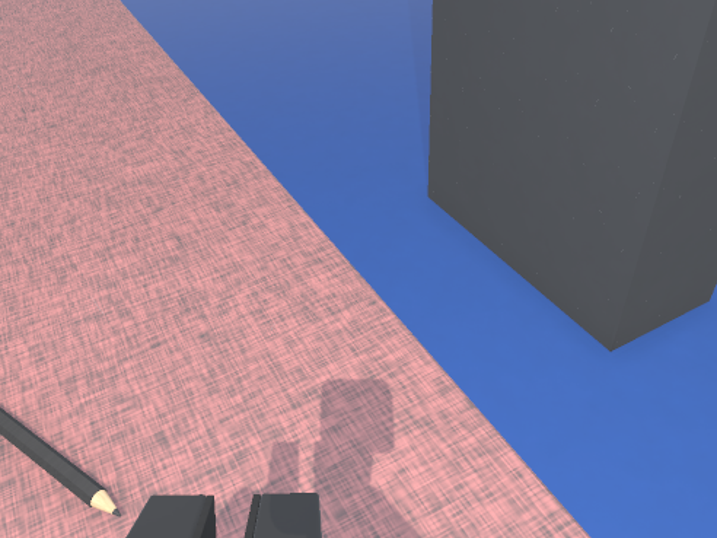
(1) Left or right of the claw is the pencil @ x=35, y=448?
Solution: left
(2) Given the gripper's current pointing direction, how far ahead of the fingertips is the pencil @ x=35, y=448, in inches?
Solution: approximately 7.1 in
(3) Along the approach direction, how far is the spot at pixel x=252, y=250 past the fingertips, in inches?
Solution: approximately 12.1 in
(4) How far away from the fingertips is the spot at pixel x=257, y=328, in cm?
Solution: approximately 25.1 cm
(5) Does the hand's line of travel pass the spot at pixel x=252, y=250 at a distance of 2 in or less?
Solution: yes
